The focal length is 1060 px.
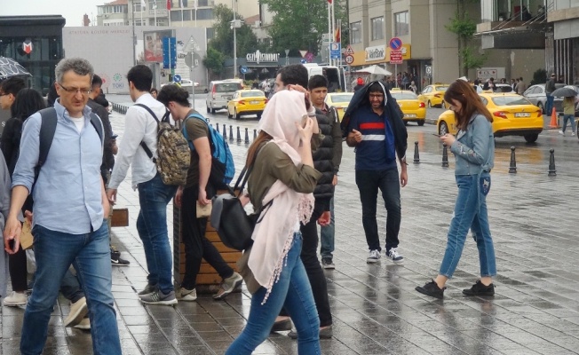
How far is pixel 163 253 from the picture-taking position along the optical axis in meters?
8.55

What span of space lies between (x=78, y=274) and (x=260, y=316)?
1168mm

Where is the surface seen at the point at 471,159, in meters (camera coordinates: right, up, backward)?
(1.50, 0.15, -8.77)

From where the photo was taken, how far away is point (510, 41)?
56438 mm

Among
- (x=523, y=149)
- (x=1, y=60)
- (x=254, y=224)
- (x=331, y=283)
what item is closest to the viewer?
(x=254, y=224)

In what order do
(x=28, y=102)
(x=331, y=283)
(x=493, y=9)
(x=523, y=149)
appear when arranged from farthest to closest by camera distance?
(x=493, y=9) → (x=523, y=149) → (x=331, y=283) → (x=28, y=102)

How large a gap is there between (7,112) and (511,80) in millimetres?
57992

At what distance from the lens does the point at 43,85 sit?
22.3 metres

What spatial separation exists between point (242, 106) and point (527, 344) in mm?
44003

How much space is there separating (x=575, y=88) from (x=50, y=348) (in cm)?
3109

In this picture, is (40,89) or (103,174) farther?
(40,89)

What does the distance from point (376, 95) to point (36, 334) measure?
513cm

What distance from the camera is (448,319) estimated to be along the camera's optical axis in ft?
26.5

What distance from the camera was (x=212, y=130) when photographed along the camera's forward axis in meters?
8.79

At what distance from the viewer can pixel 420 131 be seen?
38.8 metres

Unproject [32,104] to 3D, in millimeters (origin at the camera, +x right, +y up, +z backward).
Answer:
(-1953, 557, -8078)

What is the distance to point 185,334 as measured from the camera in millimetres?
7605

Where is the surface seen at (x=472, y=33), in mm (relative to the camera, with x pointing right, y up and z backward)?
(11880, 9349, -68875)

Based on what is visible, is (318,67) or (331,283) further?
(318,67)

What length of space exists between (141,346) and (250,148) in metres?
2.08

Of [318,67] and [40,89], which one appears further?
[318,67]

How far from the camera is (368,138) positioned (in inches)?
420

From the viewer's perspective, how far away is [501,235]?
41.2 ft
